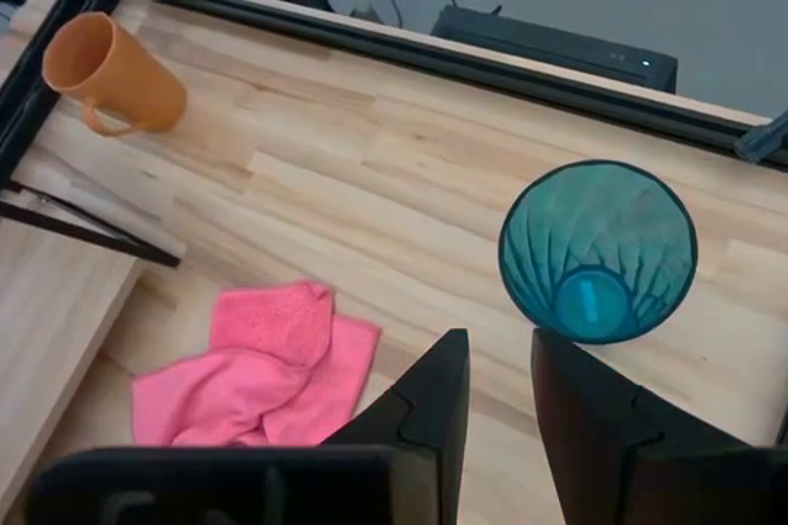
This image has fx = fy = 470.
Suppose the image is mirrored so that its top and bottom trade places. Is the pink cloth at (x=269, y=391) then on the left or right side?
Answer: left
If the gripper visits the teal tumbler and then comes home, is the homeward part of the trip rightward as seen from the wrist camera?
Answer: no
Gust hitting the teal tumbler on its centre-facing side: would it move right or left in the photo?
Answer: right
